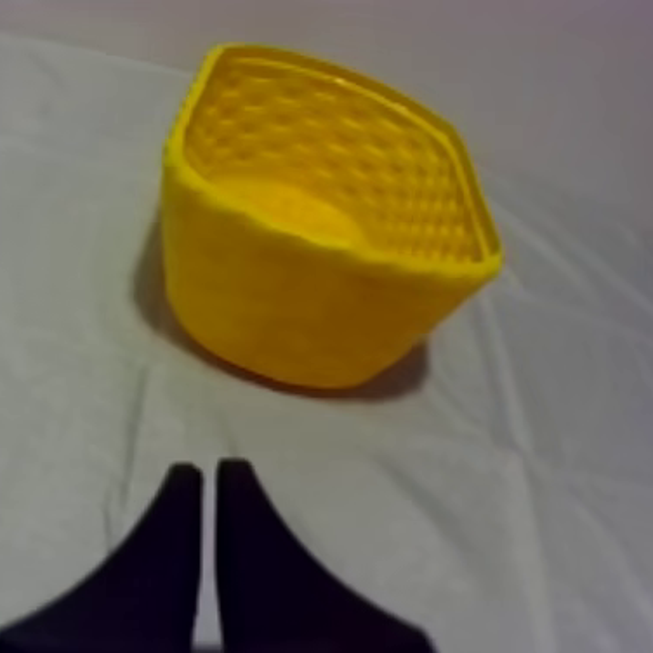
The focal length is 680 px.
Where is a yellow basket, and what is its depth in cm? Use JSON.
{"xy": [332, 245], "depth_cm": 27.9}
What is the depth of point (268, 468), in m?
0.324
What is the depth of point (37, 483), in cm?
28.3
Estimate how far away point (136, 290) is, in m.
0.384
